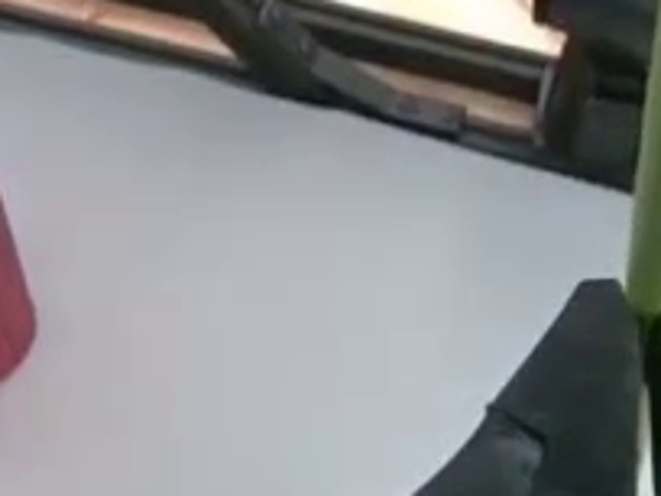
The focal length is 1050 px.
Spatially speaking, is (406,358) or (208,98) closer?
(406,358)

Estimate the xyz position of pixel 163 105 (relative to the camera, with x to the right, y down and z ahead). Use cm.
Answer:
(-7.4, -6.7, 50.8)

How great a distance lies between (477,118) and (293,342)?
144 mm

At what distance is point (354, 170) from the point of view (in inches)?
19.32

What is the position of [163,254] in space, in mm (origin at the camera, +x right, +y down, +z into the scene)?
(-67, 2, 469)

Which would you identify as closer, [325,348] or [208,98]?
[325,348]

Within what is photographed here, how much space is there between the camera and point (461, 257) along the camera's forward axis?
0.469m

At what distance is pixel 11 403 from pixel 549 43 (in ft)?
1.020

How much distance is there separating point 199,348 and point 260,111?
0.401ft

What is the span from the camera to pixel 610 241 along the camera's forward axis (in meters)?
0.475

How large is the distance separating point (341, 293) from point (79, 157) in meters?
0.134

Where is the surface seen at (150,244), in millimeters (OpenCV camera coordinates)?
(-73, -3, 471)

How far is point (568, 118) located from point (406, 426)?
0.159m

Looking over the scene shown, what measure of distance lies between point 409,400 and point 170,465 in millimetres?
93

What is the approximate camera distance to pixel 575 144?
1.573 ft

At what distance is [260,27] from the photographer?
47.8 centimetres

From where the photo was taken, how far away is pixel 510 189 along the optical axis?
48.9 cm

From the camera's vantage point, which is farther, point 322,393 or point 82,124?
point 82,124

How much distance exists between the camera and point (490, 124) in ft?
1.647

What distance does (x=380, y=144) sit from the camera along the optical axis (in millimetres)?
499

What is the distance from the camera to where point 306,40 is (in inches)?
19.34
